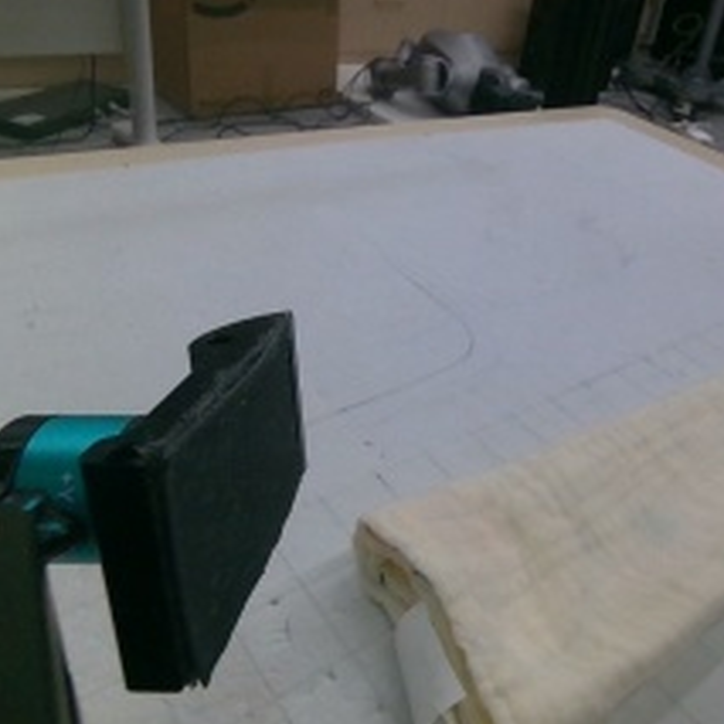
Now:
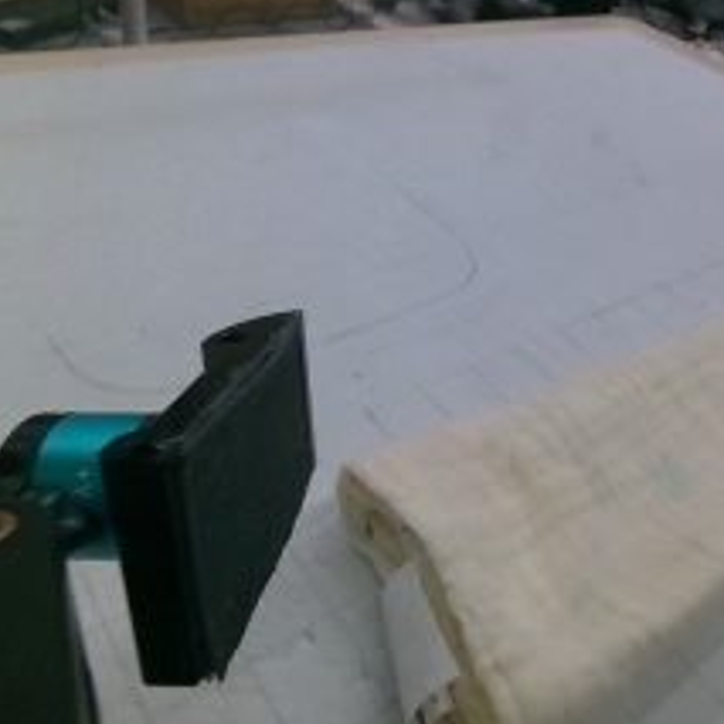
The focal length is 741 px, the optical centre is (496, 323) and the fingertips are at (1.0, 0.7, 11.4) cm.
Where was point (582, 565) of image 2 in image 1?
[573, 606]
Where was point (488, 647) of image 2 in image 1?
[489, 673]
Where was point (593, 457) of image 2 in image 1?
[581, 510]
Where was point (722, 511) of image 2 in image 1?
[698, 557]
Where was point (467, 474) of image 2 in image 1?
[469, 526]
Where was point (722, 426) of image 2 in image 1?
[698, 481]
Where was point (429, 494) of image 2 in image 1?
[436, 543]
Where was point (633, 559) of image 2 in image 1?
[619, 600]
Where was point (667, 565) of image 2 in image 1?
[649, 605]
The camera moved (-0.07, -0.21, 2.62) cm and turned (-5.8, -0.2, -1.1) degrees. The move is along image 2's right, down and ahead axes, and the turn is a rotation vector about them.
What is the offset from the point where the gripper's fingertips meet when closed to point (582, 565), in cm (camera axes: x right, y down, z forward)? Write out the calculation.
Same point in image 1: (573, 606)
Lens distortion: small
With the camera's turn undone = (573, 606) rotated by (5.8, 0.2, 1.1) degrees = (569, 524)
Disparity in y = 524 - 565 = -41 px
Pixels from centre = 524 - 323 = 201 px
Depth = (focal length × move down - pixels from centre × move ahead) / disparity = (741 × (-0.21) - 201 × 2.62) / (-41) = (-155.61 - 526.62) / (-41) = -682.23 / (-41) = 16.6 cm
Right of the camera = (x - centre x) × depth / focal length = (582 - 496) × 16.6 / 741 = 1.9 cm
Down from the camera = (y - centre y) × depth / focal length = (565 - 323) × 16.6 / 741 = 5.4 cm
From the fingertips = (right, down, depth) - fingertips = (1.9, 5.4, 16.6) - (1.0, 0.7, 11.4) = (0.9, 4.7, 5.2) cm
Between the fingers? no
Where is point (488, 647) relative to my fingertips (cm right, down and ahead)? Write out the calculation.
Same point in image 1: (489, 673)
Lens distortion: small
With the camera's turn undone = (489, 673) rotated by (5.8, 0.2, 1.1) degrees = (486, 585)
Disparity in y = 585 - 647 = -62 px
Pixels from centre = 585 - 323 = 262 px
Depth = (focal length × move down - pixels from centre × move ahead) / disparity = (741 × (-0.21) - 262 × 2.62) / (-62) = (-155.61 - 686.44) / (-62) = -842.05 / (-62) = 13.6 cm
Right of the camera = (x - centre x) × depth / focal length = (488 - 496) × 13.6 / 741 = -0.1 cm
Down from the camera = (y - centre y) × depth / focal length = (647 - 323) × 13.6 / 741 = 5.9 cm
From the fingertips = (right, down, depth) - fingertips = (-0.1, 5.9, 13.6) - (1.0, 0.7, 11.4) = (-1.1, 5.2, 2.2) cm
Between the fingers? no
